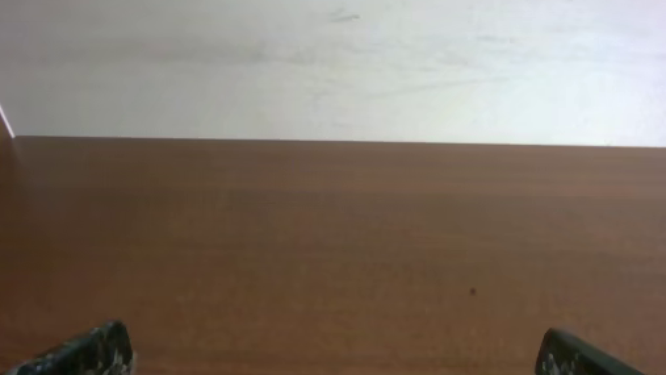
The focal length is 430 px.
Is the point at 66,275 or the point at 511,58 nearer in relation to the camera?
the point at 66,275

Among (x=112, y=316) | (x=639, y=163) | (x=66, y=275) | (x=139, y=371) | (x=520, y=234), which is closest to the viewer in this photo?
(x=139, y=371)

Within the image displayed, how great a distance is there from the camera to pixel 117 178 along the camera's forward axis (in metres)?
0.543

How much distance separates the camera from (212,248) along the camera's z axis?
0.411m

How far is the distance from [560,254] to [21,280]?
485 mm

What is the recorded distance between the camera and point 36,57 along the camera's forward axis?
0.614m

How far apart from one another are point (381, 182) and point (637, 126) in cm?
37.7

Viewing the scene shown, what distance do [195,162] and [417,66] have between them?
0.324m

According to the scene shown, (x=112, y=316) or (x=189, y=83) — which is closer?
(x=112, y=316)

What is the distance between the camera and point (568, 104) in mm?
575

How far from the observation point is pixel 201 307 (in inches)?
13.49

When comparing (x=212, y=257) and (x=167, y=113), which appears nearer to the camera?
(x=212, y=257)

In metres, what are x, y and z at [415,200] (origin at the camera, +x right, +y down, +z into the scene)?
(0.093, 0.015, 0.480)

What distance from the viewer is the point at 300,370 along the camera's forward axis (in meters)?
0.288

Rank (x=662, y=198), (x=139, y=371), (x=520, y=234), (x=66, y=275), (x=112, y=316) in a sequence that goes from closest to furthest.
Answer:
(x=139, y=371) → (x=112, y=316) → (x=66, y=275) → (x=520, y=234) → (x=662, y=198)

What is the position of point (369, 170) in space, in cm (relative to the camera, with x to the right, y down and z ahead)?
(4.7, -2.2, 54.7)

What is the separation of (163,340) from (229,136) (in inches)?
15.06

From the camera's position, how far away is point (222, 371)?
28.9 centimetres

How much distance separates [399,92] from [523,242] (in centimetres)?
27.5

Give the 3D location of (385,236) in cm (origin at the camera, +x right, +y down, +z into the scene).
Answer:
(5.2, 4.8, 42.3)

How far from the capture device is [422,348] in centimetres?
30.2

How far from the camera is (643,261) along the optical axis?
0.379m

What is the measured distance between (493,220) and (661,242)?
15.7 centimetres
